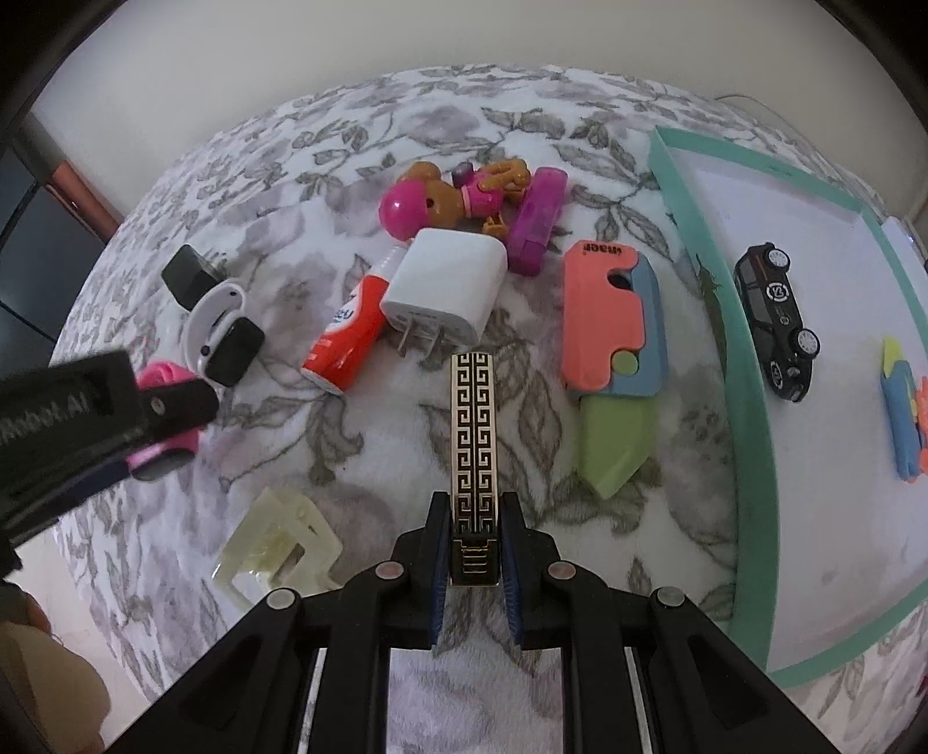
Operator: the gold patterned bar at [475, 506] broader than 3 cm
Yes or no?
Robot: no
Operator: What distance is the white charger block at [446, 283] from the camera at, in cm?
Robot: 13.1 cm
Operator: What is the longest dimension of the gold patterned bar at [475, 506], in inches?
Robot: 3.1 in
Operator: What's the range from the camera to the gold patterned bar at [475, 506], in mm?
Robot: 109 mm
